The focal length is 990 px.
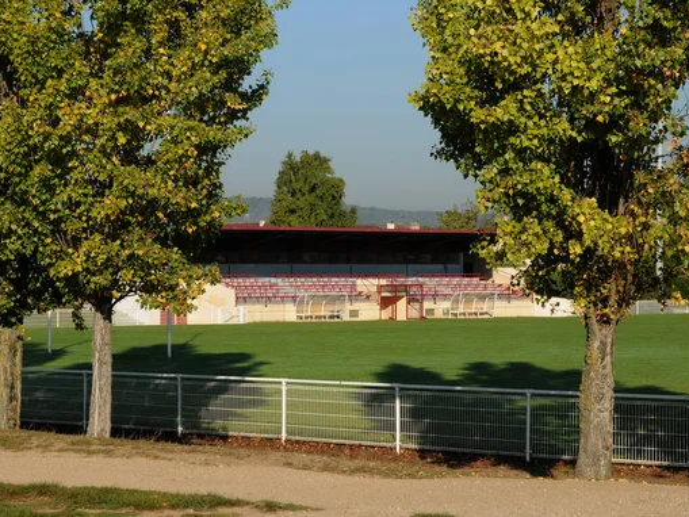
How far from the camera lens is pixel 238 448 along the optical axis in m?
15.3

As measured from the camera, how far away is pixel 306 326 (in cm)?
5242

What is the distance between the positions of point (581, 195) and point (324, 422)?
651 centimetres

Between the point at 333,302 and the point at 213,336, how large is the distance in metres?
18.3

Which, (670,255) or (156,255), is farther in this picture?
(156,255)

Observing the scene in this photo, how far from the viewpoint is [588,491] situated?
10145mm

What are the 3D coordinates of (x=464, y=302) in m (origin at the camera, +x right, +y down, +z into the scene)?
(8.03, 2.93, 65.94)

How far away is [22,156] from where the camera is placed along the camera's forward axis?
1470 cm

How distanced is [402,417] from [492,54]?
7097 mm

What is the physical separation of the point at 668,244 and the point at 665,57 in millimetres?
2033

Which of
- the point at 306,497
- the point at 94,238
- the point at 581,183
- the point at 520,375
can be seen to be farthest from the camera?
the point at 520,375

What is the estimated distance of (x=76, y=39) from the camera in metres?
15.6

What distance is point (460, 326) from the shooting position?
52174 millimetres

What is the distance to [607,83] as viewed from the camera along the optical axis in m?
10.9

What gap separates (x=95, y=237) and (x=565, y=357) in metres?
21.5

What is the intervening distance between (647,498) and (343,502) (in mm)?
3011

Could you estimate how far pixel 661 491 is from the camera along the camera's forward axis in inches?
399

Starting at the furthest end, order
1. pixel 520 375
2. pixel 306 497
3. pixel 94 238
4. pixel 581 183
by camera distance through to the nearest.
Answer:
1. pixel 520 375
2. pixel 94 238
3. pixel 581 183
4. pixel 306 497

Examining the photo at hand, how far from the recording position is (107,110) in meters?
14.4

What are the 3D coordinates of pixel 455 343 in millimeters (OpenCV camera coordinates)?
(4472, 3409, 39842)

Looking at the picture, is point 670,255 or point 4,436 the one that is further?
point 4,436

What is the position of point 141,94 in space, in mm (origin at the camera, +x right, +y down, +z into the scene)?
(-3061, -2479, 14945)

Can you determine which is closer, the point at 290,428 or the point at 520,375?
the point at 290,428
